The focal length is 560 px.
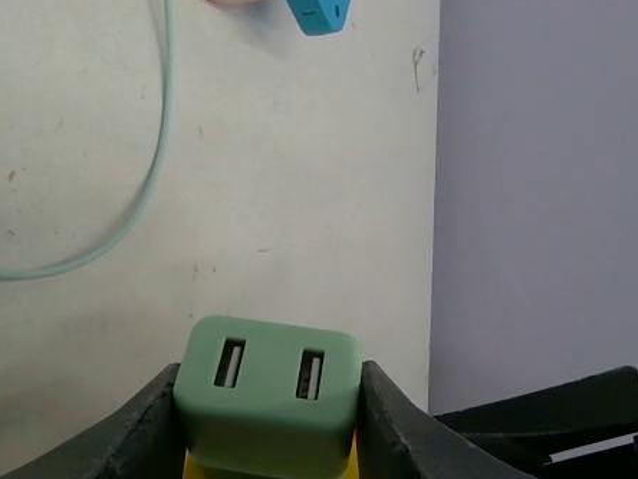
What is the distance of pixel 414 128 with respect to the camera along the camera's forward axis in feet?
1.92

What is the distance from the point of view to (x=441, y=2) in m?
0.72

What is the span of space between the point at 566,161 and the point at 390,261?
284mm

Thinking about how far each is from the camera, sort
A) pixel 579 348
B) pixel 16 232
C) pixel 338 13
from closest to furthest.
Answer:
pixel 16 232, pixel 338 13, pixel 579 348

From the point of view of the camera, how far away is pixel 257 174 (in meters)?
0.31

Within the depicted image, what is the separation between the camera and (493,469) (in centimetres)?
7.8

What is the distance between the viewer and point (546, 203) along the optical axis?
67.7 centimetres

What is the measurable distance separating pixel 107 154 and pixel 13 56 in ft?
0.15

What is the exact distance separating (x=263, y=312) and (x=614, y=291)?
1.652ft

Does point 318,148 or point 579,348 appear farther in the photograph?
point 579,348

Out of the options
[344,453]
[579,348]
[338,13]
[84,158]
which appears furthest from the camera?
[579,348]

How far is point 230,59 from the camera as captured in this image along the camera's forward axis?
282 mm

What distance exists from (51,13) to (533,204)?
1.991 feet

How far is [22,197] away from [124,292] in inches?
2.24

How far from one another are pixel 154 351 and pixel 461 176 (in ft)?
1.83

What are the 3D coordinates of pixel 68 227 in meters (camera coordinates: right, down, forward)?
(-0.088, -0.004, 0.194)

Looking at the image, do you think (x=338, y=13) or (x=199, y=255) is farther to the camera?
(x=338, y=13)

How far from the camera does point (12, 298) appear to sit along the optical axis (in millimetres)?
174

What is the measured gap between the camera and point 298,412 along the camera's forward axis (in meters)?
0.12

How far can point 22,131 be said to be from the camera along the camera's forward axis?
0.582 ft

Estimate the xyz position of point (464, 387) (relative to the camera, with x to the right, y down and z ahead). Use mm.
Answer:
(192, 195, 730)

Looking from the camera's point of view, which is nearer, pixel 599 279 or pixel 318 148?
pixel 318 148

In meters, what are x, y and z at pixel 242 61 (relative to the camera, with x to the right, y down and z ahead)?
(-0.039, -0.091, 0.291)
